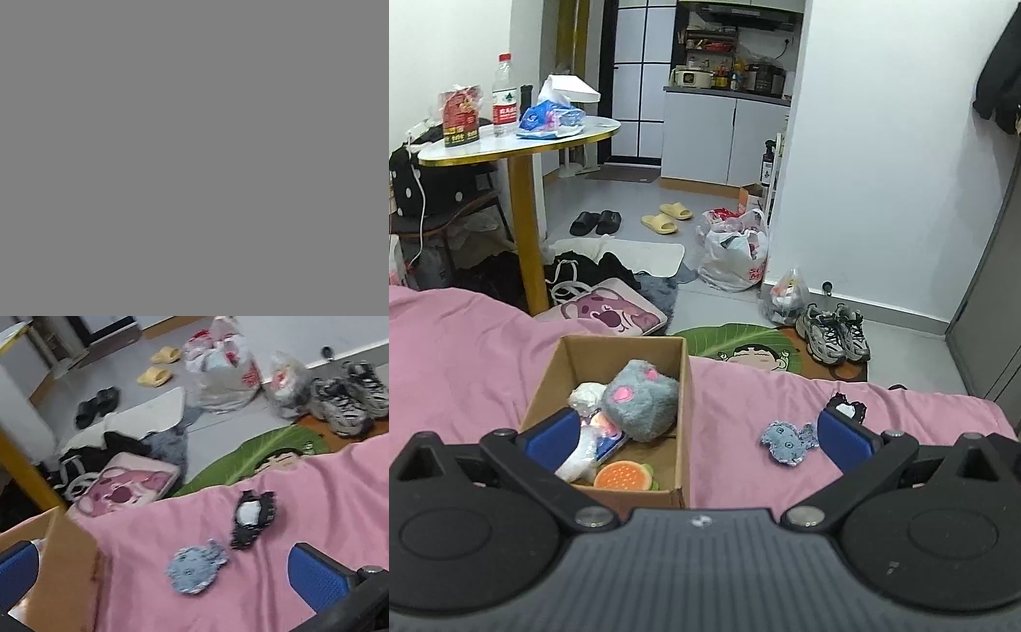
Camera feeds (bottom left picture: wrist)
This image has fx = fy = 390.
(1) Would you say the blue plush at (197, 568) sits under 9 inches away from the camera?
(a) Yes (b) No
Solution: b
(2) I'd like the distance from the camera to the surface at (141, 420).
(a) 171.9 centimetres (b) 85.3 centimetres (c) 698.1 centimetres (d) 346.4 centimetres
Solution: a
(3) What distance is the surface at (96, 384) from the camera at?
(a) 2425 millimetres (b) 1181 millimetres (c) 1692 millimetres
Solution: a
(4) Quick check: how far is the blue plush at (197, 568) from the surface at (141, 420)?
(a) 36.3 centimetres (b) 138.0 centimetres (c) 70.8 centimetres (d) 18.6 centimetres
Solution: b
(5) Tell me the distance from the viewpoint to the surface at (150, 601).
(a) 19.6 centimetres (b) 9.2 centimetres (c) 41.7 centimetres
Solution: c
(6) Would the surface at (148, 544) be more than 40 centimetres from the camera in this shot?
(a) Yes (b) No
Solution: a
